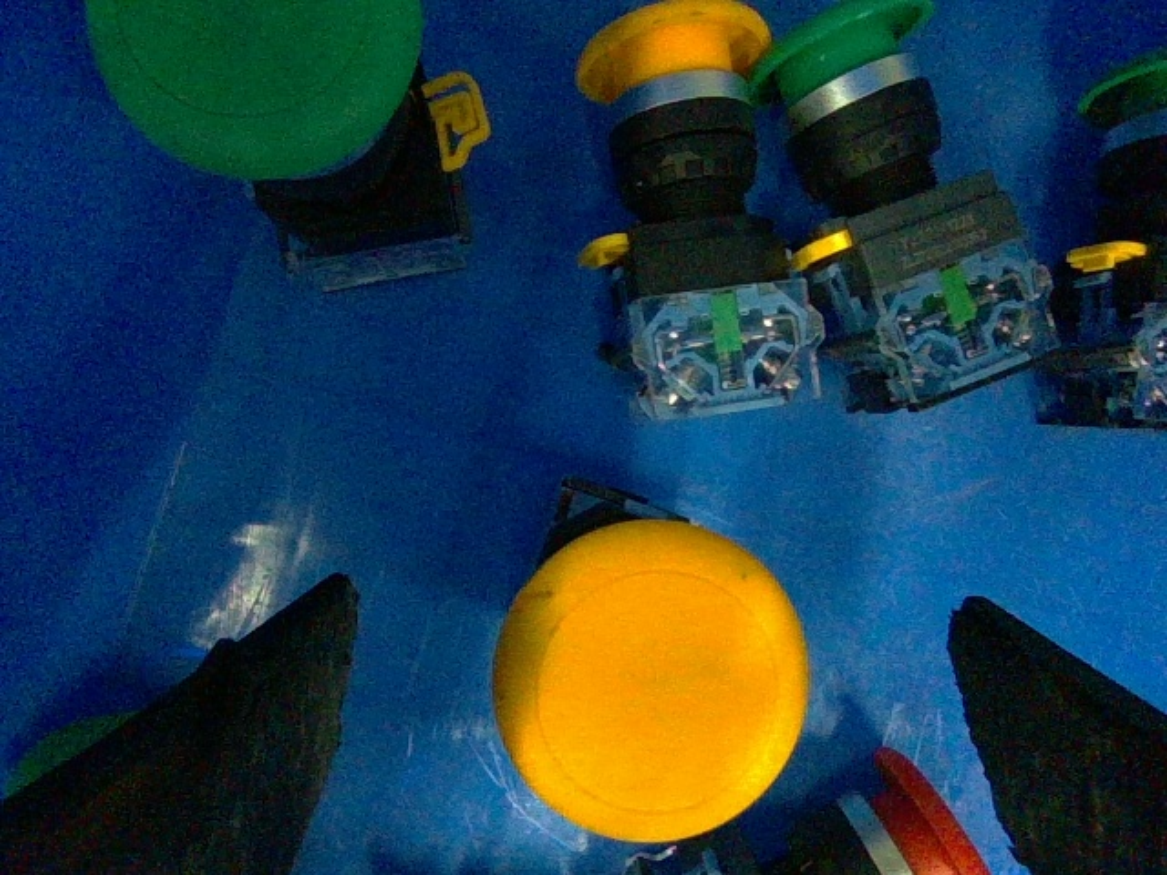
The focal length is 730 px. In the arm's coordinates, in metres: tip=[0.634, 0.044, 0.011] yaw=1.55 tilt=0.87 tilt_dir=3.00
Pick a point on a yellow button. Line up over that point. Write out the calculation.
Yellow button: at (651, 680)
Spot straight below the gripper: (644, 599)
Gap right in the image ≈ -0.004 m
Gap up in the image ≈ -0.011 m
Image right, in the arm's axes = (cos(yaw), sin(yaw)) = (cos(1.55), sin(1.55)) = (0.021, 1.000)
Image up, in the arm's axes = (-sin(yaw), cos(yaw)) = (-1.000, 0.021)
Move = gap right × image right + gap up × image up = -0.004 × (0.021, 1.000) + (-0.011) × (-1.000, 0.021) = (0.011, -0.004) m
Goal = tip + move = (0.634, 0.044) + (0.011, -0.004) = (0.645, 0.040) m
Length of the move = √(0.011² + (-0.004)²) = 0.012 m
Already lined up (within 0.02 m)? 0.012 < 0.02, so yes
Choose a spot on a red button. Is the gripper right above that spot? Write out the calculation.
Red button: at (892, 823)
Spot straight below the gripper: (644, 599)
Gap right in the image ≈ 0.061 m
Gap up in the image ≈ -0.035 m
Image right, in the arm's axes = (cos(yaw), sin(yaw)) = (cos(1.55), sin(1.55)) = (0.021, 1.000)
Image up, in the arm's axes = (-sin(yaw), cos(yaw)) = (-1.000, 0.021)
Move = gap right × image right + gap up × image up = 0.061 × (0.021, 1.000) + (-0.035) × (-1.000, 0.021) = (0.036, 0.060) m
Goal = tip + move = (0.634, 0.044) + (0.036, 0.060) = (0.670, 0.104) m
Length of the move = √(0.036² + 0.060²) = 0.070 m
Lined up (within 0.02 m)? 0.070 ≥ 0.02, so no
